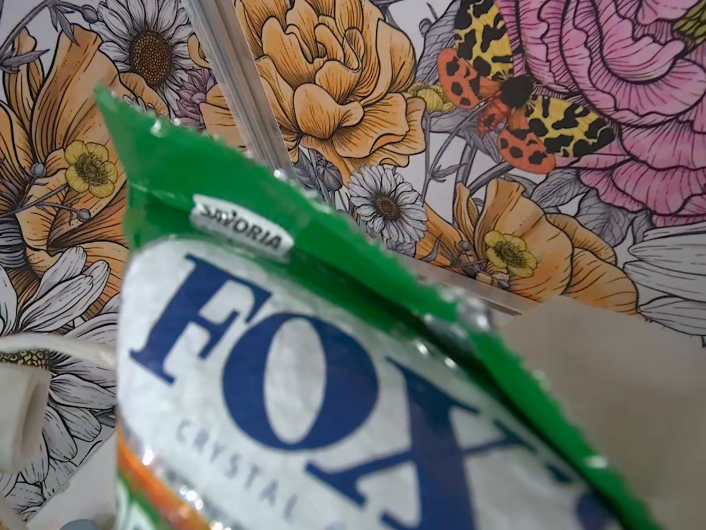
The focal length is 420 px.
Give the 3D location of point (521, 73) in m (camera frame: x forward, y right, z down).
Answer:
(0.378, 0.130, -0.140)

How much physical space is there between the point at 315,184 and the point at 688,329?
1.548 feet

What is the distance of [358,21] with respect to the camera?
0.44 meters

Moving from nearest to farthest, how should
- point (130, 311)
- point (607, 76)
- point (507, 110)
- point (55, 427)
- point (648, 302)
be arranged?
point (130, 311), point (607, 76), point (507, 110), point (648, 302), point (55, 427)

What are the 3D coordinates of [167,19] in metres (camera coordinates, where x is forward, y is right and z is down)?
(0.503, -0.223, -0.268)

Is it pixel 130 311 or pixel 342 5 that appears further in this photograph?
pixel 342 5

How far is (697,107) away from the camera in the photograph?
323 mm

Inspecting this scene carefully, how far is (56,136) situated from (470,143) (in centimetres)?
43.8

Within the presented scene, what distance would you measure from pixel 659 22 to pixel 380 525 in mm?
359

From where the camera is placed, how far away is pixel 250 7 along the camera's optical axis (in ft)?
1.70

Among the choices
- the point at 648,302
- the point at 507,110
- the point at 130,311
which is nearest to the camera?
the point at 130,311

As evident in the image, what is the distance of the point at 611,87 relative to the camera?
1.134ft

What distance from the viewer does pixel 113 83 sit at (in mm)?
471

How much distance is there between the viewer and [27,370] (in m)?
0.12

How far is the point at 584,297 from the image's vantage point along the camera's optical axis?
0.48 m

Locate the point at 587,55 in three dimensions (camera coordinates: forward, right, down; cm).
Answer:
(34.3, 16.2, -13.6)

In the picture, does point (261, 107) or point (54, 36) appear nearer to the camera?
point (54, 36)

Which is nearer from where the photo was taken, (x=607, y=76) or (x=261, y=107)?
(x=607, y=76)

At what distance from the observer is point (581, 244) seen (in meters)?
0.44

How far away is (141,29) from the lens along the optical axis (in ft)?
1.58

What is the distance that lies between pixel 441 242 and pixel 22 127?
1.623ft

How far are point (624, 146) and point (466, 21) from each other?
15.3 cm

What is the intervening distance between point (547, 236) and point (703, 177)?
0.427 ft
